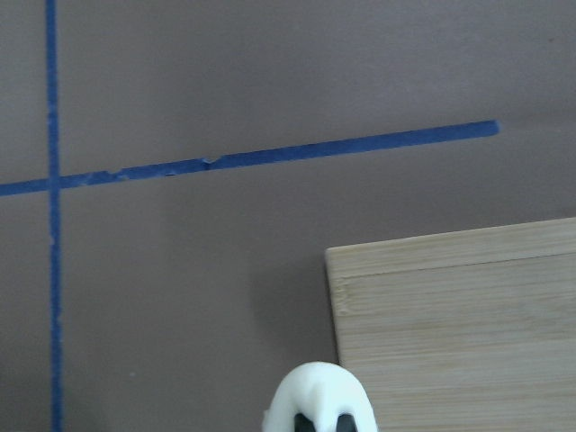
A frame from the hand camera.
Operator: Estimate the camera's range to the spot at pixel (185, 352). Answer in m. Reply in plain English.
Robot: 0.293 m from the camera.
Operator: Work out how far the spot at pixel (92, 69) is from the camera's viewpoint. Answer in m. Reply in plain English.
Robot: It's 0.334 m away.
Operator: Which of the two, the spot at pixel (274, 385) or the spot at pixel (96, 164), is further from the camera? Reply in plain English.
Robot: The spot at pixel (96, 164) is the farther one.
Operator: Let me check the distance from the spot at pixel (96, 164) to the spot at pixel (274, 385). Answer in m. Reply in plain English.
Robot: Roughly 0.213 m.
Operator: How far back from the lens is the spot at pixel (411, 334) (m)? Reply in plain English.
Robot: Roughly 0.246 m from the viewpoint.
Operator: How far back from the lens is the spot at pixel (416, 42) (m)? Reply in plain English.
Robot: It's 0.282 m away.
